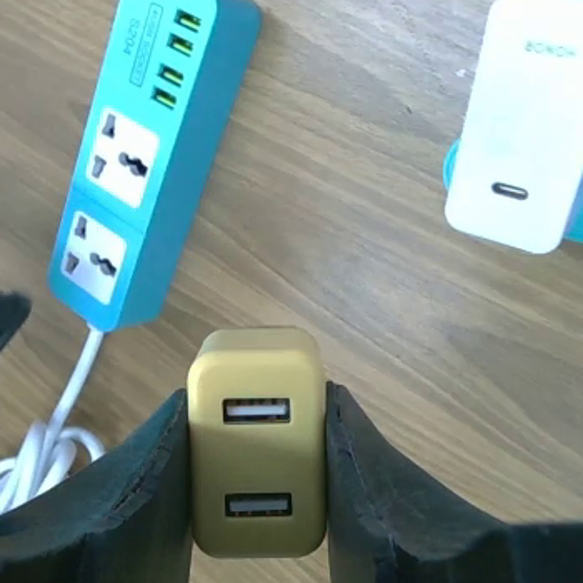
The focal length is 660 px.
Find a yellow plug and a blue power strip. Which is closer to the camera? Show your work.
Yellow plug: pixel (255, 378), depth ≈ 11.8 cm
Blue power strip: pixel (185, 35), depth ≈ 25.5 cm
Compare the depths: 11.8 < 25.5
Closer to the camera: yellow plug
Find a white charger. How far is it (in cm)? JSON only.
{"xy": [558, 74], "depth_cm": 13.7}
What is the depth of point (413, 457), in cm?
27.7
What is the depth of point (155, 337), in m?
0.34
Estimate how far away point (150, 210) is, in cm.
28.2
